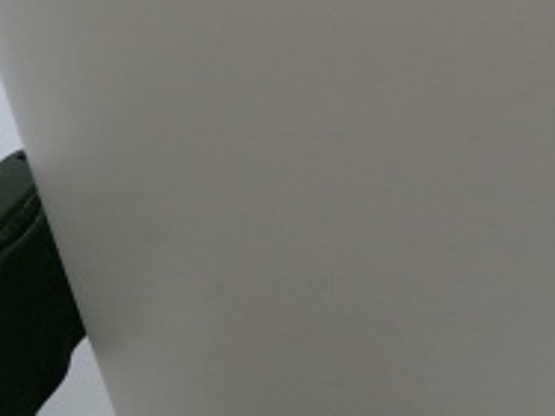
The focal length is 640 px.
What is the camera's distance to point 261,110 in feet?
0.157

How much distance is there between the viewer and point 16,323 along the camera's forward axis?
0.077 metres

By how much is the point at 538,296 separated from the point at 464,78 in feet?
0.071

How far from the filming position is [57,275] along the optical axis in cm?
8.4

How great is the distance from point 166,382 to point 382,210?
0.118 ft

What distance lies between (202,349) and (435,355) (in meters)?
0.023

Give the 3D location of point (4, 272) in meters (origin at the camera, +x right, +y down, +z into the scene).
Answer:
(-0.030, 0.007, 0.074)

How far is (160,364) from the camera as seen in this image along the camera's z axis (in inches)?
2.85

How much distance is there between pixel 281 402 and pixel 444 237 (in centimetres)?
2.6

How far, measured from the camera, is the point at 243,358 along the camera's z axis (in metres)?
0.064

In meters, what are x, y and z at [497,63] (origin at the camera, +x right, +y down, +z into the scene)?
(0.015, -0.010, 0.043)

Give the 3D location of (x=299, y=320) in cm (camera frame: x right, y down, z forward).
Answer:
(0.2, 1.0, 5.9)

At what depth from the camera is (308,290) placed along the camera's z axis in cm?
5.7

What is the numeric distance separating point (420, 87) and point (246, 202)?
0.056 ft

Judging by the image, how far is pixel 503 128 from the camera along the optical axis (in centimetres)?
4.6

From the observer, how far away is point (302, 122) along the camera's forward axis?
0.157 ft

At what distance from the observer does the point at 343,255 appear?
5.4 cm
